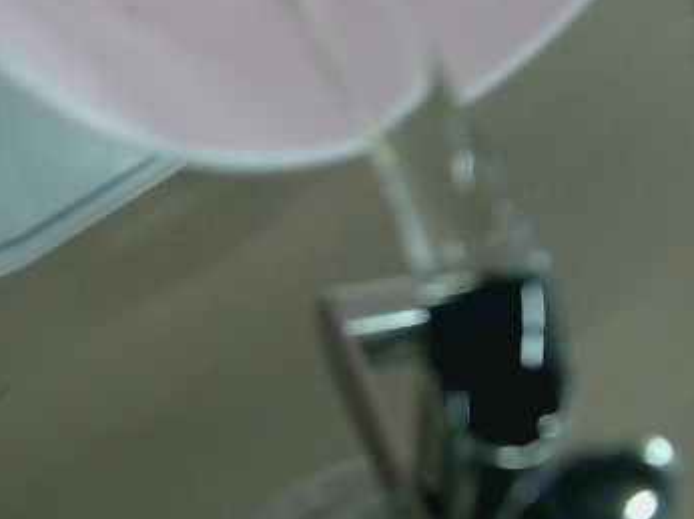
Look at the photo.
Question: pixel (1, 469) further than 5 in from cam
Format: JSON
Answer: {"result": true}

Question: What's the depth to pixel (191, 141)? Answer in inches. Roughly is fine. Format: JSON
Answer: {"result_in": 3}

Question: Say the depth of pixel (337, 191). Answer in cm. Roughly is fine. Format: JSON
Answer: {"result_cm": 29}

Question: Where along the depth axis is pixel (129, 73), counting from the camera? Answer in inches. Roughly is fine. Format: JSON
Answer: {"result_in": 3}

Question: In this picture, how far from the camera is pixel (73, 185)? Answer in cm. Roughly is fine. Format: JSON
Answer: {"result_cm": 17}

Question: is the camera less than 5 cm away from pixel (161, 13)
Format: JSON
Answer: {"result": false}

